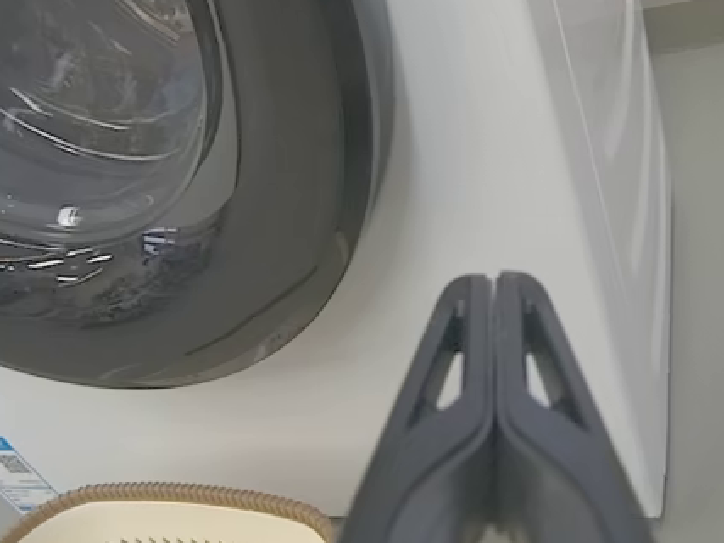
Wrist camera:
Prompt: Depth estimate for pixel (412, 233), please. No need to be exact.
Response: 0.43 metres

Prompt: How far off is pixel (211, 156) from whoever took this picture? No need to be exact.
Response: 0.40 metres

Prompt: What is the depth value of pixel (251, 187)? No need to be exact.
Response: 0.39 metres

